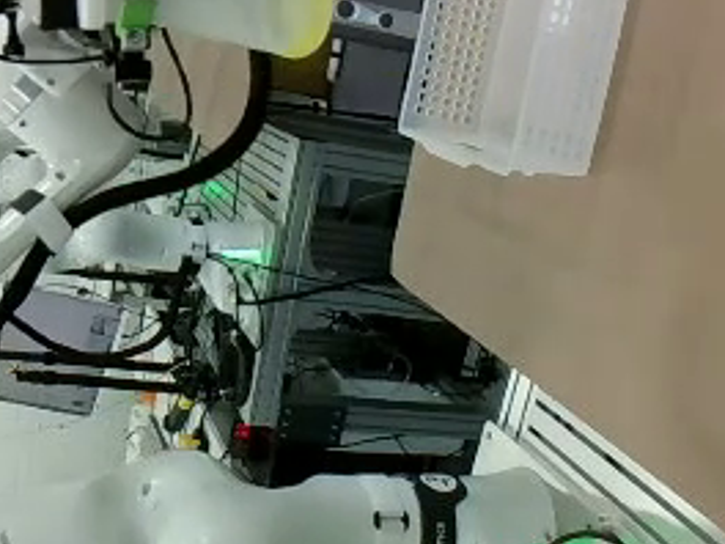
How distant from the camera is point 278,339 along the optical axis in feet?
6.506

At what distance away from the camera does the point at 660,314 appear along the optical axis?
0.645 m

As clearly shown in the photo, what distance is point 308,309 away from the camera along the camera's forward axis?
2.017m

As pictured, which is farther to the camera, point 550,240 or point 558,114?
point 550,240

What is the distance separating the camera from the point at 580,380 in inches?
28.45

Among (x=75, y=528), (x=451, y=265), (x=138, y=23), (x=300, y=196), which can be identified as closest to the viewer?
(x=138, y=23)

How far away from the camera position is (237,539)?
777 mm

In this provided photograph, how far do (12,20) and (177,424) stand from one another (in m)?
1.724

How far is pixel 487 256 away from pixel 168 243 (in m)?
1.203

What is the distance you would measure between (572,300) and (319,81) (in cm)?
307.8

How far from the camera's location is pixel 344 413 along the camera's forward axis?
2.209m

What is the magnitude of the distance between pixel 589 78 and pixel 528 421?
0.418 metres

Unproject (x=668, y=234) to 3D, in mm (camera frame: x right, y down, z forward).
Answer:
(205, -27, 646)

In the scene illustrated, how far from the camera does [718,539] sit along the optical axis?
730 mm

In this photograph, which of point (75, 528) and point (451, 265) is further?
point (451, 265)

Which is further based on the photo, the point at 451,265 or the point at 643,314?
the point at 451,265

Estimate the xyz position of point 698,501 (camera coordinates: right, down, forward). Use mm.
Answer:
(211, 138, 582)

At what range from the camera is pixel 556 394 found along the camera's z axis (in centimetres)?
74.7

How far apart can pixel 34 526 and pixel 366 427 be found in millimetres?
1519

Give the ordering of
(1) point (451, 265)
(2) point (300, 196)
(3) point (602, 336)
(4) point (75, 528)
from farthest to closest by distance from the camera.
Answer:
(2) point (300, 196) → (1) point (451, 265) → (4) point (75, 528) → (3) point (602, 336)

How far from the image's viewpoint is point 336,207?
8.597 feet

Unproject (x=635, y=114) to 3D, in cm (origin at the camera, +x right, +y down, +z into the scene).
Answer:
(19.7, -11.5, 69.4)

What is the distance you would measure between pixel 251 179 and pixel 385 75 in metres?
1.272
